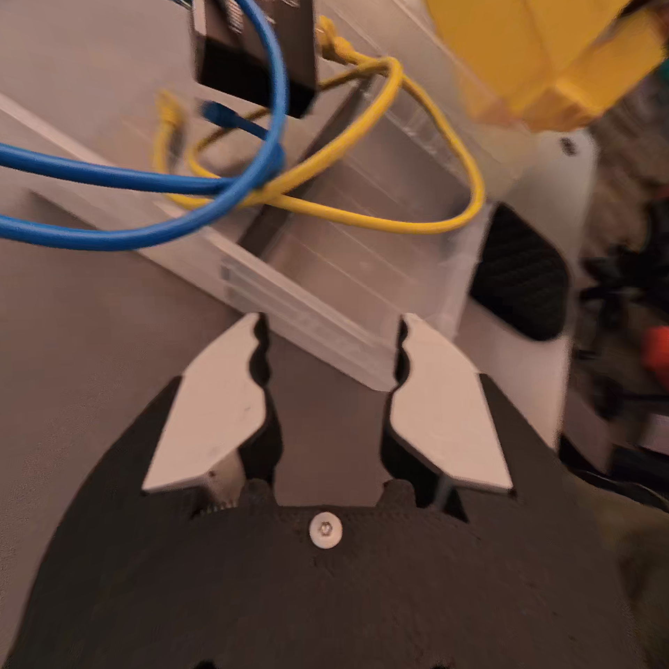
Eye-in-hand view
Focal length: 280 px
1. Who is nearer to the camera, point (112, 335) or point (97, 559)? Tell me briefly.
point (97, 559)
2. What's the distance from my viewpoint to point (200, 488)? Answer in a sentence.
Point (200, 488) sits about 61 millimetres away.
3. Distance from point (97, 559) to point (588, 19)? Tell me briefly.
Close to 296 millimetres.
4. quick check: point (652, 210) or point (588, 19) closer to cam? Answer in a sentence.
It's point (588, 19).
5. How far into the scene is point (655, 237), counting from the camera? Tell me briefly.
1110 millimetres, roughly.
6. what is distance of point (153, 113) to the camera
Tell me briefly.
About 208 millimetres.
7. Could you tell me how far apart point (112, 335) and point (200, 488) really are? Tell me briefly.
Somewhere around 153 millimetres.
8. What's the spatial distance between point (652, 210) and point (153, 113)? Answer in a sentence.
They're about 1806 millimetres apart.
